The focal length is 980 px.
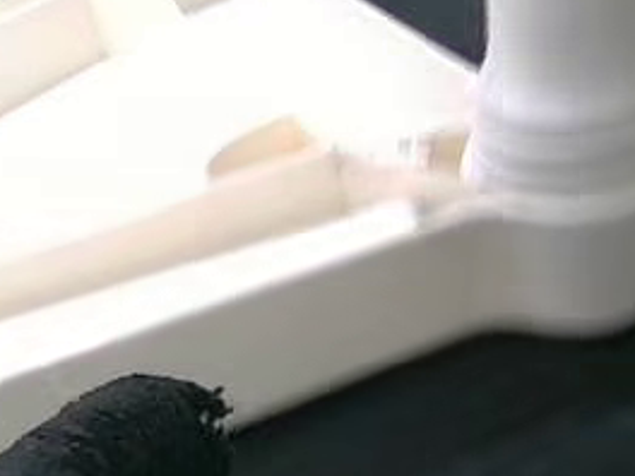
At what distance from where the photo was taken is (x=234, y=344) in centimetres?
21.7

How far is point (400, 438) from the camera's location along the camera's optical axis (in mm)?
217

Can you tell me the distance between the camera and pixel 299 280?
21.6cm

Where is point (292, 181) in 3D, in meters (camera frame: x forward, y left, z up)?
(0.252, 0.006, 0.014)

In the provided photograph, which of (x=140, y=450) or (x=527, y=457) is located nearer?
(x=140, y=450)

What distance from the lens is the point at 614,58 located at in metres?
0.209

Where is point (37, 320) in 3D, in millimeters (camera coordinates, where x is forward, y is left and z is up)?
(216, 59, -18)

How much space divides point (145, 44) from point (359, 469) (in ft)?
0.851

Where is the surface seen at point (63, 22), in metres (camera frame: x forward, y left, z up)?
(0.411, 0.098, 0.083)

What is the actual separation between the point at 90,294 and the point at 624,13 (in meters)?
0.134

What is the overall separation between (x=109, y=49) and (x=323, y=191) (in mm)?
198

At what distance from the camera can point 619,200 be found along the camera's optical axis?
8.48 inches

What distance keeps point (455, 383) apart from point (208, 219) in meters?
0.071

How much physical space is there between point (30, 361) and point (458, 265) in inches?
3.73

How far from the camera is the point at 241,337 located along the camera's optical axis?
217 mm

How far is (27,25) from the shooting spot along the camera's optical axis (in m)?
0.402

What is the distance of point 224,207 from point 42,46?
19.2 cm

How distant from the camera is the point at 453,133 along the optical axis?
25.5 centimetres

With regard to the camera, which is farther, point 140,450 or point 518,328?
point 518,328

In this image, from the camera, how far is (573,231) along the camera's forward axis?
21.9 centimetres
